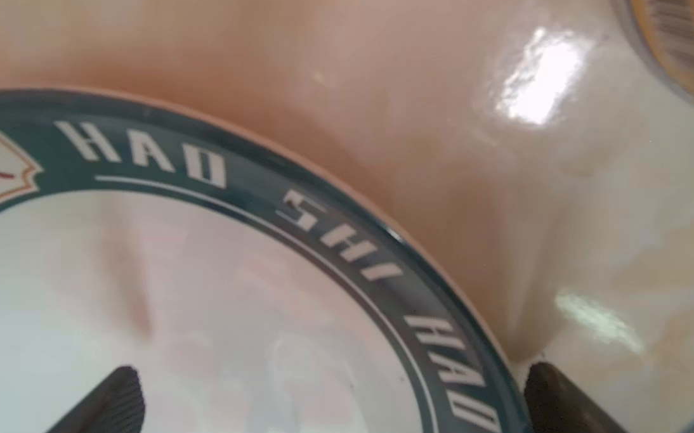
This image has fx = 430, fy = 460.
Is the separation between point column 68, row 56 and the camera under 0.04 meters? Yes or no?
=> No.
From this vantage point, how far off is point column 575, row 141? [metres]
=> 0.081 meters.
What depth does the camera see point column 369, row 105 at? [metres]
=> 0.080 meters.
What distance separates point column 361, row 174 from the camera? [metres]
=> 0.088 meters.
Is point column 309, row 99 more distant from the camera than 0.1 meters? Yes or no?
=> No.
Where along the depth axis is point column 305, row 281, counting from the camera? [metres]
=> 0.095 meters.
